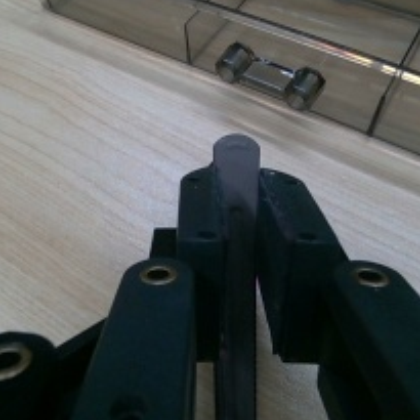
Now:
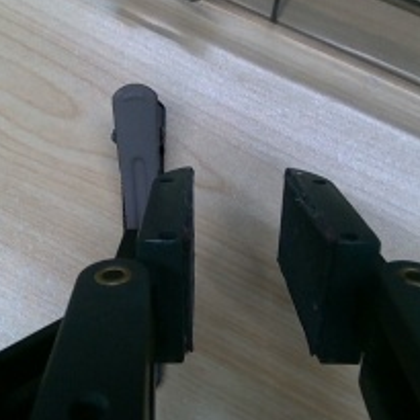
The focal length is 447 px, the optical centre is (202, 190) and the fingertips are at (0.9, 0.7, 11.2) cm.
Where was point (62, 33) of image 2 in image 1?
[176, 135]
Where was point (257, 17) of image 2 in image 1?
[353, 130]
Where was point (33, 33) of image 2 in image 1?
[150, 134]
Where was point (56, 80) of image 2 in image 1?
[167, 172]
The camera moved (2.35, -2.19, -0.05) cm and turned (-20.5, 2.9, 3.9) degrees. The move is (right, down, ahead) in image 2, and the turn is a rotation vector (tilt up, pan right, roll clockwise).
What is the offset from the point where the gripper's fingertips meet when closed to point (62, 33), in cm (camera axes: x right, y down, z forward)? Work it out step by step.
In image 1: (176, 135)
Lens distortion: small
Without the rotation = (176, 135) rotated by (20.5, -2.9, -3.9) degrees = (138, -40)
Disparity in x = 138 − 62 = 76 px
Pixels from centre = 138 − 202 = -64 px
Depth = (focal length × move right − pixels from centre × move ahead) / disparity = (447 × 2.35 − (-64) × (-0.05)) / 76 = (1050.45 − 3.2) / 76 = 1047.25 / 76 = 13.8 cm
Right of the camera = (x − centre x) × depth / focal length = (62 − 202) × 13.8 / 447 = -4.3 cm
Down from the camera = (y − centre y) × depth / focal length = (33 − 190) × 13.8 / 447 = -4.8 cm
Offset = (right, down, depth) − fingertips = (-4.3, -4.8, 13.8) − (0.9, 0.7, 11.2) = (-5.2, -5.5, 2.6) cm
Between the fingers? no
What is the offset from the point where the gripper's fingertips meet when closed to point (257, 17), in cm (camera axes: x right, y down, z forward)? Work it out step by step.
In image 1: (353, 130)
Lens distortion: small
Without the rotation = (353, 130) rotated by (20.5, -2.9, -3.9) degrees = (335, -58)
Disparity in x = 335 − 257 = 78 px
Pixels from centre = 335 − 202 = 133 px
Depth = (focal length × move right − pixels from centre × move ahead) / disparity = (447 × 2.35 − 133 × (-0.05)) / 78 = (1050.45 − (-6.65)) / 78 = 1057.1 / 78 = 13.6 cm
Right of the camera = (x − centre x) × depth / focal length = (257 − 202) × 13.6 / 447 = 1.7 cm
Down from the camera = (y − centre y) × depth / focal length = (17 − 190) × 13.6 / 447 = -5.3 cm
Offset = (right, down, depth) − fingertips = (1.7, -5.3, 13.6) − (0.9, 0.7, 11.2) = (0.8, -6.0, 2.4) cm
Between the fingers? no
